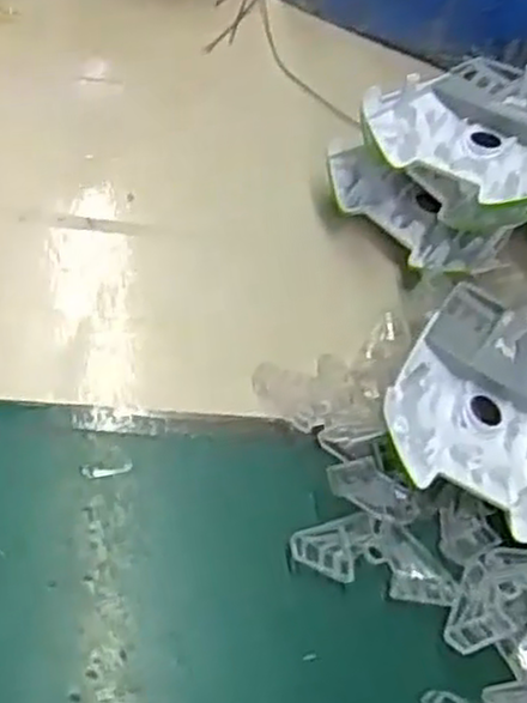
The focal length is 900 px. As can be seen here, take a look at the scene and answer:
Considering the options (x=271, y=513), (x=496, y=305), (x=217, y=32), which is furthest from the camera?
(x=217, y=32)

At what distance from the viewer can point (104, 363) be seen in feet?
1.31

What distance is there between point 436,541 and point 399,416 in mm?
54

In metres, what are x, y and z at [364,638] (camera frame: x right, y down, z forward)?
(0.038, 0.112, 0.367)

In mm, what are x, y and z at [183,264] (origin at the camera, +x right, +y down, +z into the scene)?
(-40, -43, 439)

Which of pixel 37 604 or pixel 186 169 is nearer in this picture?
pixel 37 604

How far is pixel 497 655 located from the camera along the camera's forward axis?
0.37m

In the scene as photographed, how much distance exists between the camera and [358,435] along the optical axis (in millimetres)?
407

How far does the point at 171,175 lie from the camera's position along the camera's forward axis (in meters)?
0.48

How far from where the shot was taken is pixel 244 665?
1.150 feet

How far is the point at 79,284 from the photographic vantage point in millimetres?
417

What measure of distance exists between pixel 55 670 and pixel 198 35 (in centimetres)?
38.4

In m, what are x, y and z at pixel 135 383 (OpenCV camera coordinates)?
(-0.058, 0.014, 0.400)

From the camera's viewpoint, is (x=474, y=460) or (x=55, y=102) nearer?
(x=474, y=460)

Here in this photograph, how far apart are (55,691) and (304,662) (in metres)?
0.10

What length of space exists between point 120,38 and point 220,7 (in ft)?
0.23

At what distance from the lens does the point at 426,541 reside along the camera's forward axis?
39.1cm

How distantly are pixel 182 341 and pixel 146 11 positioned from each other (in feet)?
0.85

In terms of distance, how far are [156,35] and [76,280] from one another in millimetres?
208

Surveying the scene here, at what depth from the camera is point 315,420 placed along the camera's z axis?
0.41m

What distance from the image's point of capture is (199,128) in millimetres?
508

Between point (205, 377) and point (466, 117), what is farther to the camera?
point (466, 117)

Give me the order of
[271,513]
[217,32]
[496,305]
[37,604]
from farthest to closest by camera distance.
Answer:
[217,32] > [496,305] > [271,513] > [37,604]
